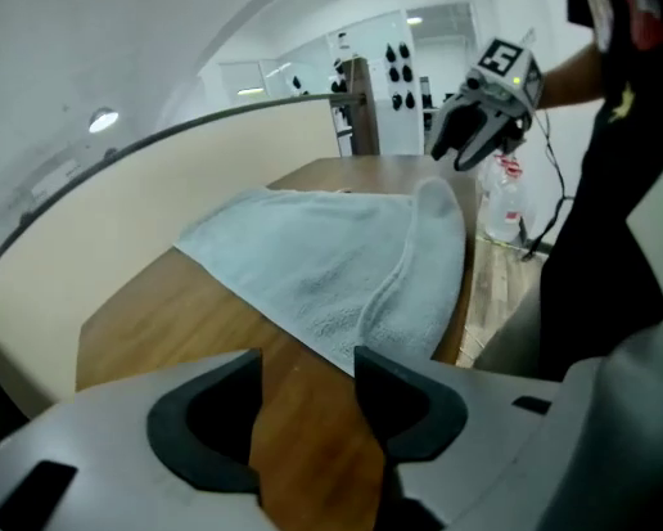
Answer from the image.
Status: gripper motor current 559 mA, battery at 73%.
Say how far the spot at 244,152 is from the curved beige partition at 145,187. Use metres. 0.308 meters
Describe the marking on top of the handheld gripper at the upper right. It has a blocky black-and-white square marker on it.
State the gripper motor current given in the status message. The gripper motor current is 559 mA.
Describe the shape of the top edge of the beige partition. The top edge of the partition appears curved, like an arc.
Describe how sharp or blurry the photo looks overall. The photo looks somewhat soft and lacks fine detail.
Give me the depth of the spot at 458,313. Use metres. 0.172 meters
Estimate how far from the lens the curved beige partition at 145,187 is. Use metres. 0.311 meters
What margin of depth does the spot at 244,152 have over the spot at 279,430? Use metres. 0.382 meters
